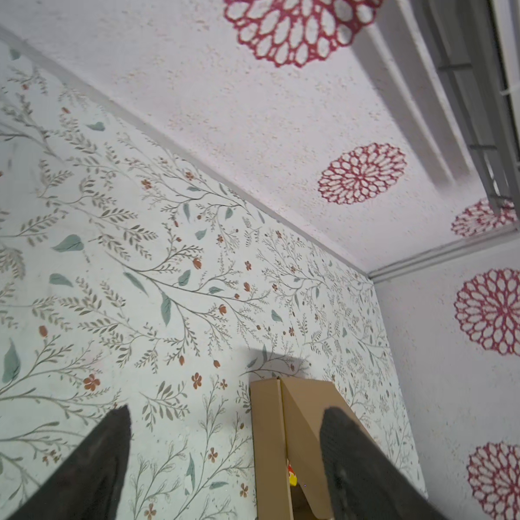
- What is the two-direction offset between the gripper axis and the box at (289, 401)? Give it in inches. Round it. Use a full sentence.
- The sideways and vertical offset from the gripper's axis to the box at (289, 401) is 3 in right and 9 in down.
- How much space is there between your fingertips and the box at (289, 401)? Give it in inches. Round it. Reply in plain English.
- Straight-line range from the fingertips to the box at (289, 401): 12 in.
